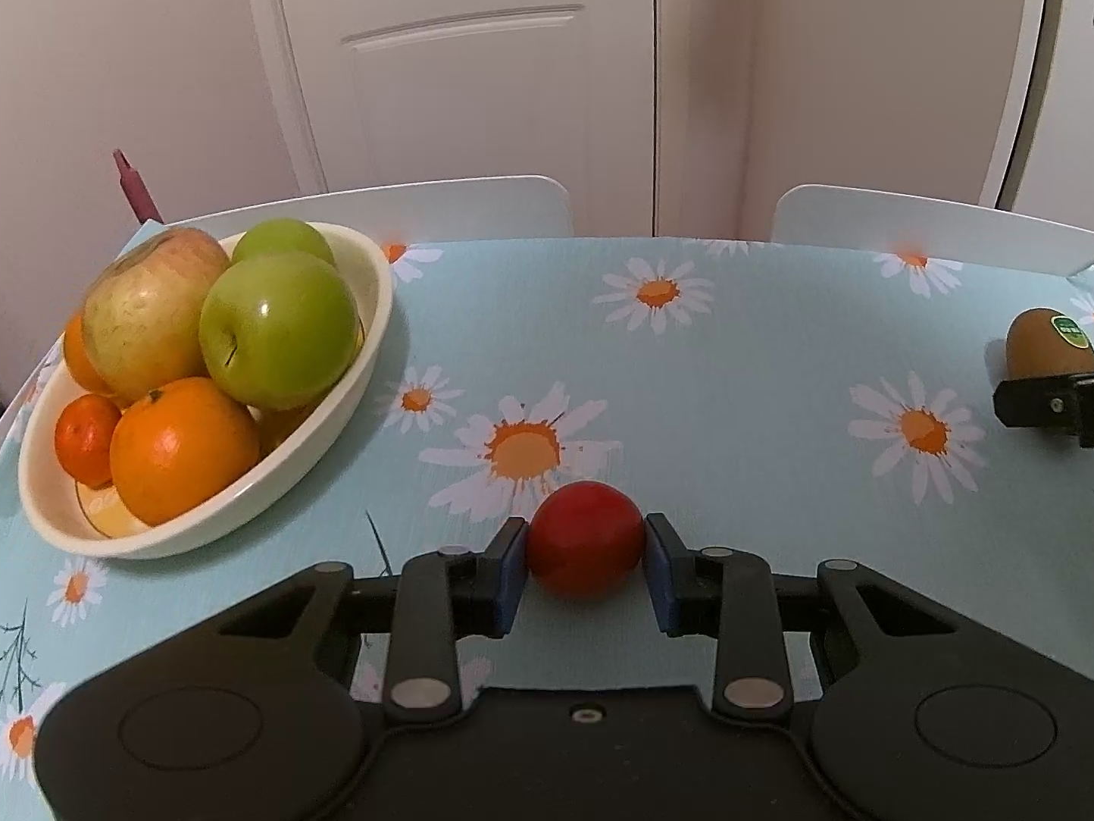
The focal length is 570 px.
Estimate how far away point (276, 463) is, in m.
0.149
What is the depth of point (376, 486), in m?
0.185
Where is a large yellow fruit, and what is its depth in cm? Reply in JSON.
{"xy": [142, 306], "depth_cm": 14.7}
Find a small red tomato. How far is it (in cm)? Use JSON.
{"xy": [588, 532], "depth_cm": 13.7}
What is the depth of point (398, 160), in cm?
111.3
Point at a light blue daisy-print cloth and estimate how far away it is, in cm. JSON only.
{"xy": [798, 402], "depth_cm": 20.4}
